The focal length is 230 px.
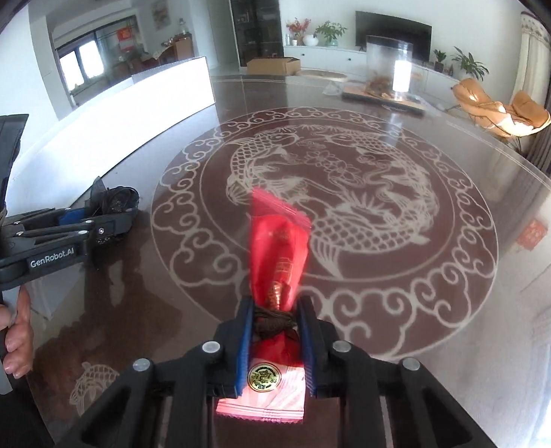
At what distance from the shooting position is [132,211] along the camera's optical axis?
0.184m

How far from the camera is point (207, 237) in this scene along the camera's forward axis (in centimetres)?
17.1

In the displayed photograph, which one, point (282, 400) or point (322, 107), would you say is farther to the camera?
point (322, 107)

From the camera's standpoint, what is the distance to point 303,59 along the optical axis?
244.4 centimetres

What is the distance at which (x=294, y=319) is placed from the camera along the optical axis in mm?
97

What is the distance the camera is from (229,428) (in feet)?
0.273

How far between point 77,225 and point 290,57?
315.2cm

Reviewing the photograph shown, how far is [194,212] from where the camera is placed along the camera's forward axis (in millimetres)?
191

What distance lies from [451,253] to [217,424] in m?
0.197

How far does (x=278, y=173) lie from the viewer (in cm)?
21.6

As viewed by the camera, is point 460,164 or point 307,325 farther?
point 460,164

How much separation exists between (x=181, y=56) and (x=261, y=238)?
458.6 cm

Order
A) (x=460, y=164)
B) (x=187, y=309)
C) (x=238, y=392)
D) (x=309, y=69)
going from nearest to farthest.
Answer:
(x=238, y=392)
(x=187, y=309)
(x=460, y=164)
(x=309, y=69)

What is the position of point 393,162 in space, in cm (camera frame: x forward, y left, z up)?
(22.0, -12.7, 6.8)

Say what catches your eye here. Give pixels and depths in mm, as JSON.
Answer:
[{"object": "red packet", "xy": [279, 249], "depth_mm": 115}]

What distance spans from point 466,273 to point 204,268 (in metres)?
0.196

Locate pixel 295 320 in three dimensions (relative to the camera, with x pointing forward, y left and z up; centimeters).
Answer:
(9.7, -0.9, -4.3)

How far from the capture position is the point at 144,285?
0.146m
